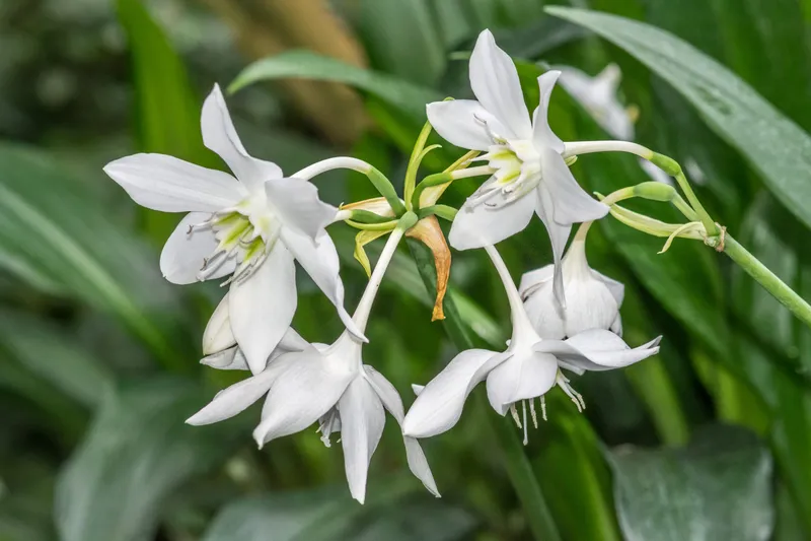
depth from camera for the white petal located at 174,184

Somewhere near 32.0 cm.

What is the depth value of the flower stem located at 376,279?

32.3 cm from the camera.

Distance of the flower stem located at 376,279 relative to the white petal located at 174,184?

I'd say 5.4 cm.

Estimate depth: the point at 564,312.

34.1 cm.

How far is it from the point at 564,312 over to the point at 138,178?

Roughly 11.3 cm.

